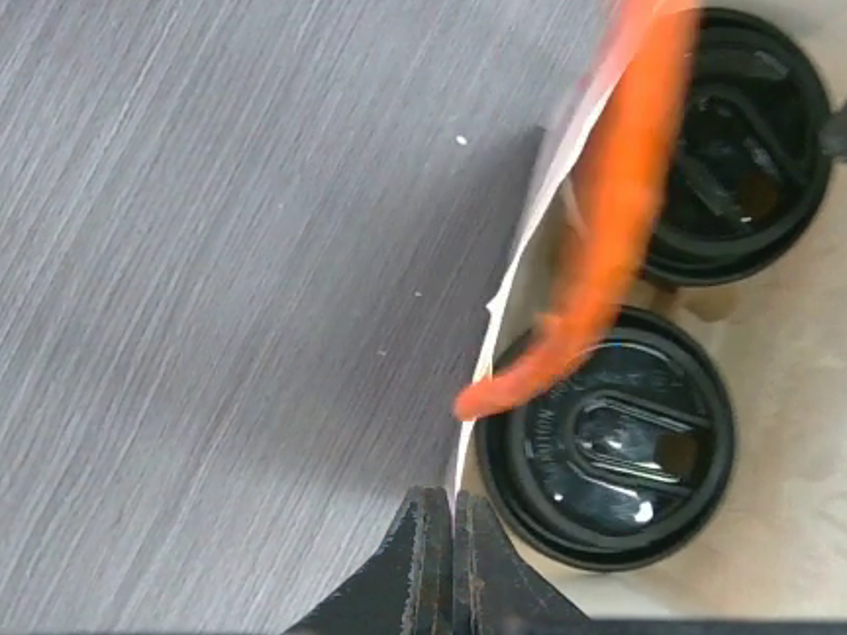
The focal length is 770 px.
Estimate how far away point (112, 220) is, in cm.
35.1
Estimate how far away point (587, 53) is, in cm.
40.0
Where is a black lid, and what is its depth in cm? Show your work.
Pixel: (728, 228)
Edges: (723, 280), (781, 32)
Span in pixels = √((781 - 723)² + (280 - 32)²) = 255 px
True span ≈ 8.3 cm
Distance = focal length · true span / span in pixels = 770 · 8.3 / 255 = 25.1 cm
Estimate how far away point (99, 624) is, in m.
0.36
